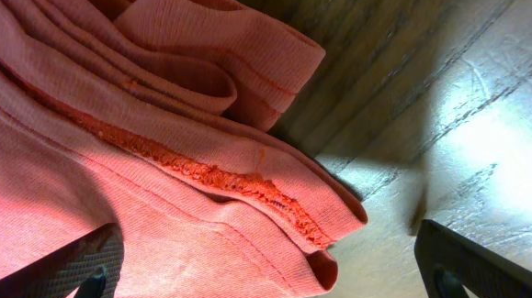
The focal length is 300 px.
The cloth at <141, 75> sits 0.06m from the gripper's fingertips.
